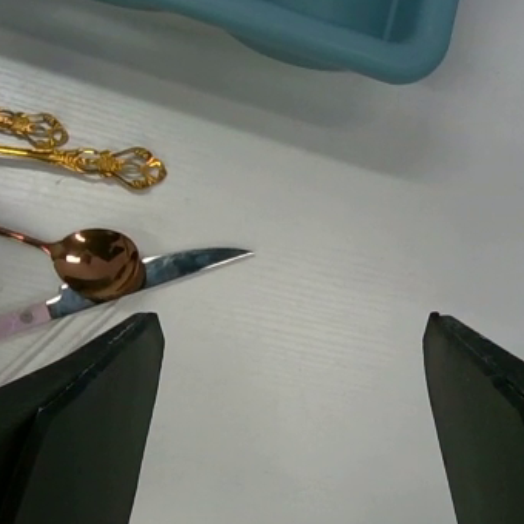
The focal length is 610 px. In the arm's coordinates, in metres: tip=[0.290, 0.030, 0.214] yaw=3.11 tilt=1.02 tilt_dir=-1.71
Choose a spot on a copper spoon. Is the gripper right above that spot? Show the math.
Copper spoon: pixel (94, 258)
Going straight down, the gripper lands at: (231, 333)
Gap right in the picture ≈ -0.077 m
Gap up in the picture ≈ 0.042 m
Picture right, in the arm's axes = (cos(yaw), sin(yaw)) = (cos(3.11), sin(3.11)) = (-1.000, 0.032)
Picture up, in the arm's axes = (-sin(yaw), cos(yaw)) = (-0.032, -1.000)
Move = gap right × picture right + gap up × picture up = -0.077 × (-1.000, 0.032) + 0.042 × (-0.032, -1.000) = (0.076, -0.044) m
Target = tip + move = (0.290, 0.030) + (0.076, -0.044) = (0.366, -0.014) m
Distance to move = √(0.076² + (-0.044)²) = 0.088 m
Lined up (within 0.02 m)? 0.088 ≥ 0.02, so no
